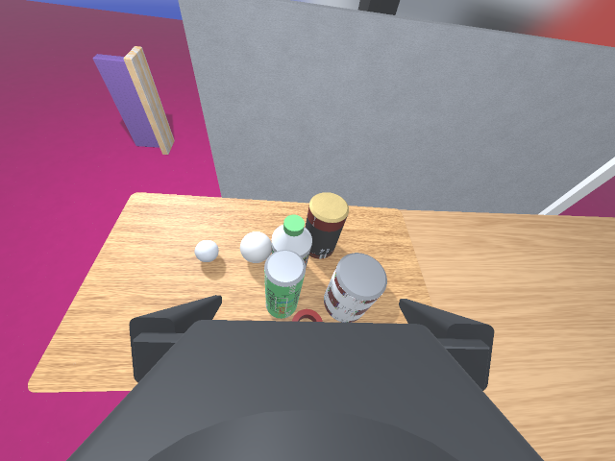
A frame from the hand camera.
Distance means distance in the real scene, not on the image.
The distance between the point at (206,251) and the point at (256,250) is 85 millimetres.
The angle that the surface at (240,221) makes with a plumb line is 90 degrees.
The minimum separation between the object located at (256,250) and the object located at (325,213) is 61 millimetres.
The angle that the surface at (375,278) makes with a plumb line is 90 degrees.
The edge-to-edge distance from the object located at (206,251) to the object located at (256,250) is 38 millimetres.
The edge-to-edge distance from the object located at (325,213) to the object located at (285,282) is 79 millimetres.
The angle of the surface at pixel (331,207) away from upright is 90 degrees.
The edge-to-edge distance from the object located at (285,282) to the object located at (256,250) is 50 millimetres.
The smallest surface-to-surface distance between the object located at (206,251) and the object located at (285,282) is 114 millimetres.
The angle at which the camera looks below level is 53 degrees.
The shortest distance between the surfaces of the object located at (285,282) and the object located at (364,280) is 46 millimetres.
